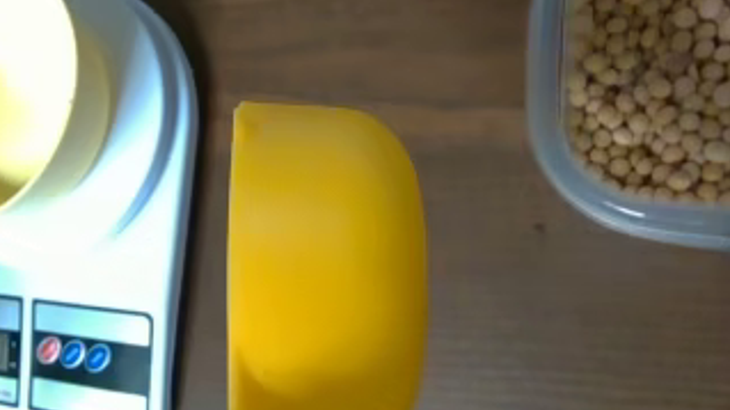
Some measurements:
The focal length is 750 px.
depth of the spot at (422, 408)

approx. 31.4 cm

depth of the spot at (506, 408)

approx. 30.8 cm

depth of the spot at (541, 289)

approx. 31.4 cm

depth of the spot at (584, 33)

approx. 27.1 cm

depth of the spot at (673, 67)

approx. 26.9 cm

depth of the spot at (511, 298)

approx. 31.6 cm

